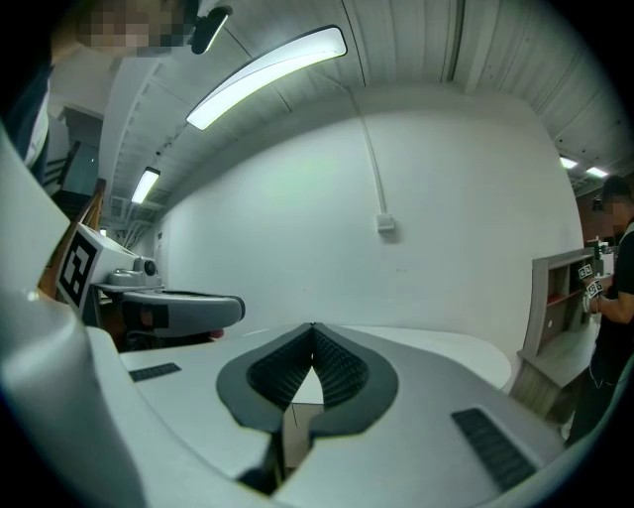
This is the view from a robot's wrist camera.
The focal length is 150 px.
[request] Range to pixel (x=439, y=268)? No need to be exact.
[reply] Looks like 26 inches.
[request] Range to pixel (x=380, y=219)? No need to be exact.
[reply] Looks like 30 inches.
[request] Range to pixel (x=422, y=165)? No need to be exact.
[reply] Looks like 28 inches.
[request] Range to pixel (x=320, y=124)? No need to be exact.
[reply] Looks like 39 inches.
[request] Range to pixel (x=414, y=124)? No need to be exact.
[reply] Looks like 29 inches.
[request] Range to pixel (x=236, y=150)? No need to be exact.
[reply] Looks like 54 inches.
